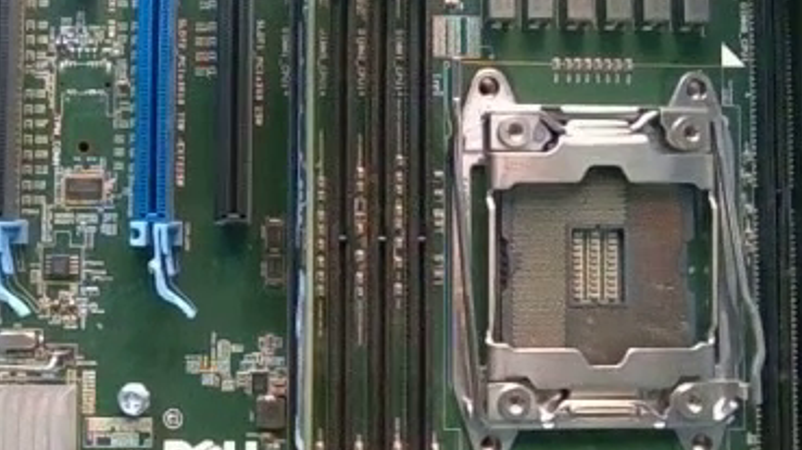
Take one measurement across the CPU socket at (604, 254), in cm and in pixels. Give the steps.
Real span ≈ 8.3 cm
Edge pixels: (603, 108), (606, 428)
Apparent span = sqrt((606 - 603)^2 + (428 - 108)^2) = 320 px
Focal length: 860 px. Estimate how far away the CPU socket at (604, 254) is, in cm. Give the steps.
Depth = focal length * real span / apparent span = 860 * 8.3 / 320 = 22.3 cm
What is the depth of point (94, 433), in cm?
22.3
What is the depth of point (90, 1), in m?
0.229
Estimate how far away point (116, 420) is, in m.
0.223
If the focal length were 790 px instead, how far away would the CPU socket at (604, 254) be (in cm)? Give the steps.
Depth = focal length * real span / apparent span = 790 * 8.3 / 320 = 20.5 cm
